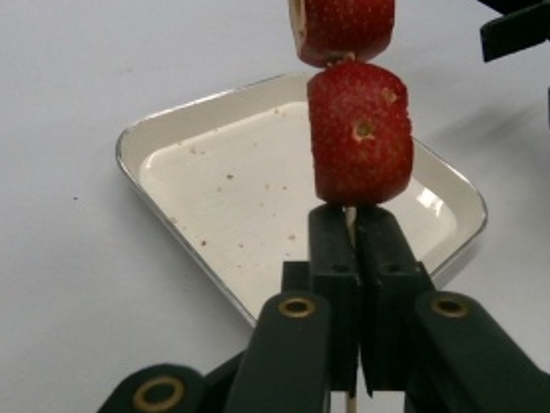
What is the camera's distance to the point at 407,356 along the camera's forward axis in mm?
75

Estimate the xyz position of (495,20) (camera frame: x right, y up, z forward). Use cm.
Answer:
(14.0, 11.8, 26.6)

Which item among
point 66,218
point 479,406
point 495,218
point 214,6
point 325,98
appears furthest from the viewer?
point 214,6

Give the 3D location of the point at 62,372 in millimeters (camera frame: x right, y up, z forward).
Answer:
(-74, -58, 154)

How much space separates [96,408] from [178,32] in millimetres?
260

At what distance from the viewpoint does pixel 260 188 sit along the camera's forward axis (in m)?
0.225

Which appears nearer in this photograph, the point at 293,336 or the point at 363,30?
the point at 293,336

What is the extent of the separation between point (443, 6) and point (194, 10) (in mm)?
278

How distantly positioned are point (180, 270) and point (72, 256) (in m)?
0.044

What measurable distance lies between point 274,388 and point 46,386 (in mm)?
129

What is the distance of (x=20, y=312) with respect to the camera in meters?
0.166

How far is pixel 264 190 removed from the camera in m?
0.225

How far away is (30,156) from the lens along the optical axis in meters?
0.218

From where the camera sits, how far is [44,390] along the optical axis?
0.489 feet

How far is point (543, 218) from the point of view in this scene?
25.3 cm

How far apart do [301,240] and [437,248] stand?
73mm

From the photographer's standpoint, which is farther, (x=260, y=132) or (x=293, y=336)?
(x=260, y=132)

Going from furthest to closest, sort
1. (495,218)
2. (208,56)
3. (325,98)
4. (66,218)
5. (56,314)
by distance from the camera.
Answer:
(208,56) → (495,218) → (66,218) → (56,314) → (325,98)

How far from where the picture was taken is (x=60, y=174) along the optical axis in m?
0.213

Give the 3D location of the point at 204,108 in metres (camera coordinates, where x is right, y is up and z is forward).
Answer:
(-0.038, 0.053, 0.241)

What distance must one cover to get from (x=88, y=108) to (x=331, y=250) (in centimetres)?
21.0

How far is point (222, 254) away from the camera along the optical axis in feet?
0.638

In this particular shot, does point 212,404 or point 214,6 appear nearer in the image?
point 212,404
